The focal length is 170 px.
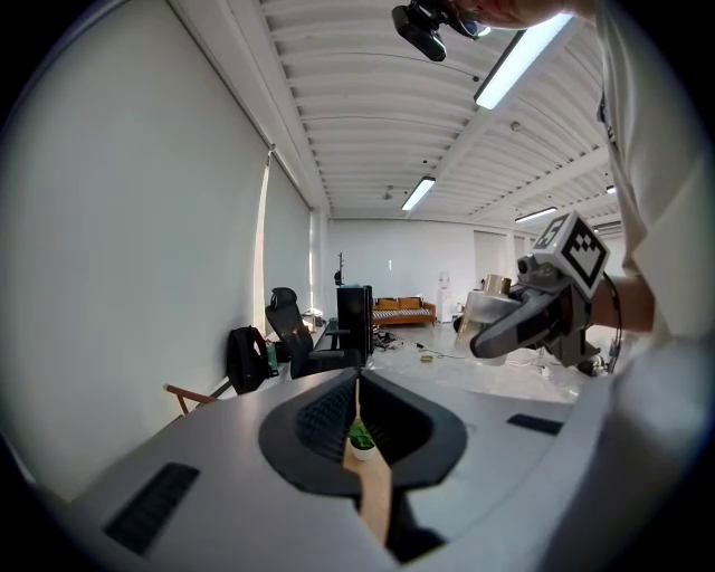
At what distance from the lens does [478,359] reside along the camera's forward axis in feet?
0.44

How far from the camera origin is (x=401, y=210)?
13.546ft

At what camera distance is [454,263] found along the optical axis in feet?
14.06

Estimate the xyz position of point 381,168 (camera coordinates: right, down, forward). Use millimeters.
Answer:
(391, -1943, 2413)

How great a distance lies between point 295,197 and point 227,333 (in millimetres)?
2195

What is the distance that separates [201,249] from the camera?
0.79 metres

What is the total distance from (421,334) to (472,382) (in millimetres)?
1765

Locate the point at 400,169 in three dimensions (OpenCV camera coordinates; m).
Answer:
(0.709, -1.946, 2.416)

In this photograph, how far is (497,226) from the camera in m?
4.31

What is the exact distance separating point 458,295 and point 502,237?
2.64 m

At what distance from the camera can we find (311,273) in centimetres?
327.3

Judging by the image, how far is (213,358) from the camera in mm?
863

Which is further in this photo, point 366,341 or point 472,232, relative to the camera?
point 472,232

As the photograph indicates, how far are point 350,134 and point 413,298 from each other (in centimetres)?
373.3

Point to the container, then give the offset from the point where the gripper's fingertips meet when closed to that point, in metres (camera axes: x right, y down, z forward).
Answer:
[489,298], offset (0.127, -0.041, 0.037)

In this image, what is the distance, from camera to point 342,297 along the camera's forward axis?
2.18 metres

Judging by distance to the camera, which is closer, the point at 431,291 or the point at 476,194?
the point at 476,194

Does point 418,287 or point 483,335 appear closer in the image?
point 483,335
